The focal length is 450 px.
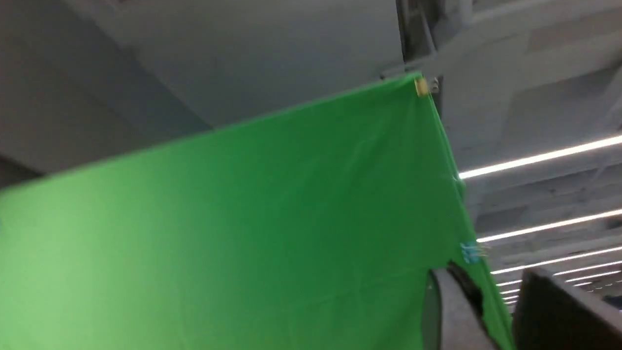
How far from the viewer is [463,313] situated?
0.088 meters

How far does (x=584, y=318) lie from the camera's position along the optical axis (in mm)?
84

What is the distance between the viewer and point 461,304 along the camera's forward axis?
9.0cm

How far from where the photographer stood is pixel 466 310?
0.289ft

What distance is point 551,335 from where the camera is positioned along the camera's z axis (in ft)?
0.300

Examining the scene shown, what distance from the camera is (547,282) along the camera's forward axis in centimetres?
9.6

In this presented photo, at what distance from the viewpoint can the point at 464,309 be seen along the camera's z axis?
8.9cm

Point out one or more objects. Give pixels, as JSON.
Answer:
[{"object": "green backdrop", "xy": [243, 219]}]

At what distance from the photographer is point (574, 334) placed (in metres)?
0.083
